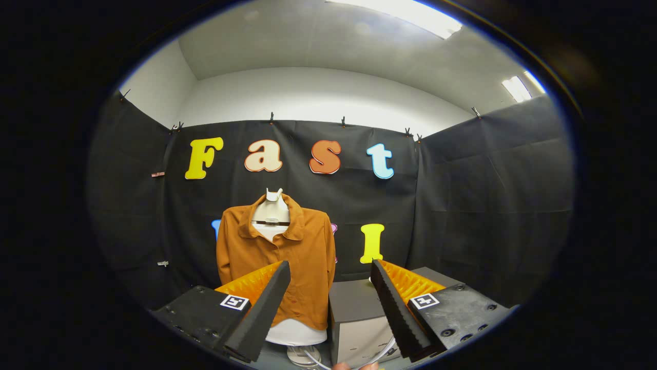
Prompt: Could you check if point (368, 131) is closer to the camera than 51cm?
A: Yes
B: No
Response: B

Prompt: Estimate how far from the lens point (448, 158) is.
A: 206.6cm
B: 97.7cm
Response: B

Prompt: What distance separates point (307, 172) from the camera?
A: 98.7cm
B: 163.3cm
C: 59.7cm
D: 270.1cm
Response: A

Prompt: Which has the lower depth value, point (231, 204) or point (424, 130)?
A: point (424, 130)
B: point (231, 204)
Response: B

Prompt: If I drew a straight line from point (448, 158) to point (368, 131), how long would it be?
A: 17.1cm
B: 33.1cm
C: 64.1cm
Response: C

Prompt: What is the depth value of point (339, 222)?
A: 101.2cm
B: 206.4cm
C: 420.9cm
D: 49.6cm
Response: A

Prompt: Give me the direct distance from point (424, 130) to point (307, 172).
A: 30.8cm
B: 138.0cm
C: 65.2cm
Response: B

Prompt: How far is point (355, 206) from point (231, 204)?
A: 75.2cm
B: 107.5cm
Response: A

